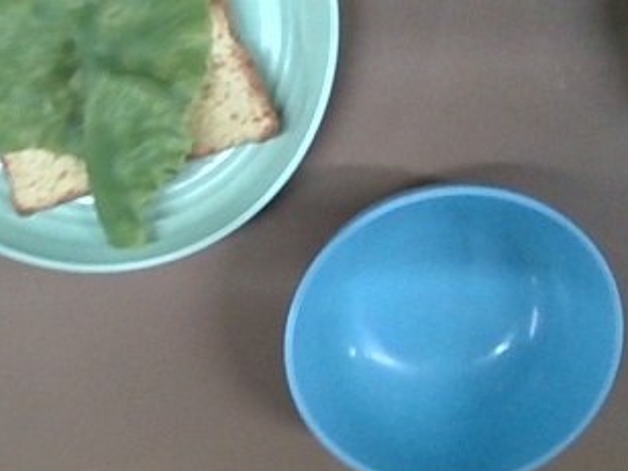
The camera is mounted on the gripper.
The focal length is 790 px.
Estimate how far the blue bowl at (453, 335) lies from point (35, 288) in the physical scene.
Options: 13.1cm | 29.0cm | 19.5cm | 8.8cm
19.5cm
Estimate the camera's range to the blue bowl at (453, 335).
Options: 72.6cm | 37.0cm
37.0cm
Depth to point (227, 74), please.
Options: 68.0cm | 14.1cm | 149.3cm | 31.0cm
31.0cm
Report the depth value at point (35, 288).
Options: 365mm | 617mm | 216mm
365mm
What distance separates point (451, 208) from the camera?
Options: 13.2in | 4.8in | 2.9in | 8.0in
13.2in
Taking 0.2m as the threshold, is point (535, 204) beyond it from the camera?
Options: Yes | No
Yes
